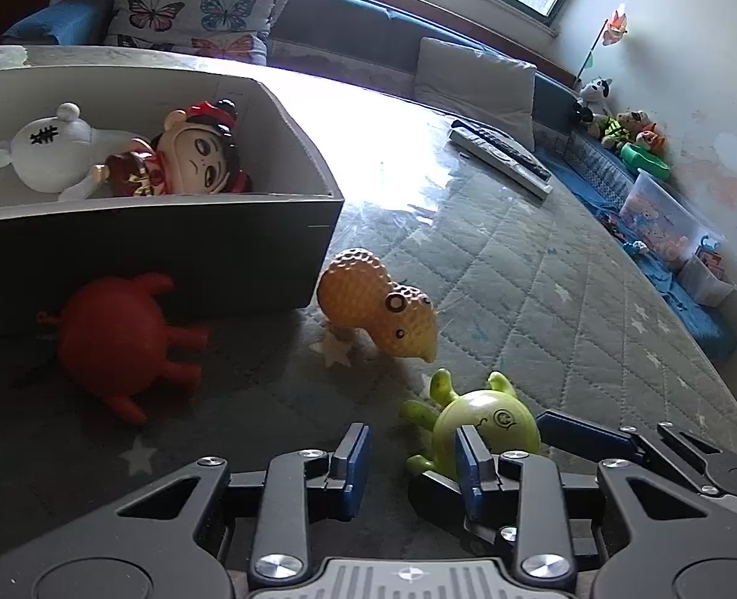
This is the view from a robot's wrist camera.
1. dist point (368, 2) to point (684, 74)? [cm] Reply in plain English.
Taking depth into account, point (368, 2) and point (684, 74) are 152.2 cm apart.
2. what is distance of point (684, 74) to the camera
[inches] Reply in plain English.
Point (684, 74) is at a depth of 63.9 in.
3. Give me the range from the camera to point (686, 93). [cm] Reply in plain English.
From the lens, point (686, 93) is about 162.5 cm away.
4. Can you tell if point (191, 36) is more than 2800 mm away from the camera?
No
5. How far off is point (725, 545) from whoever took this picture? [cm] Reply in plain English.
The distance between the lens and point (725, 545) is 5.0 cm.
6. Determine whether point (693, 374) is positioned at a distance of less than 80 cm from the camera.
Yes
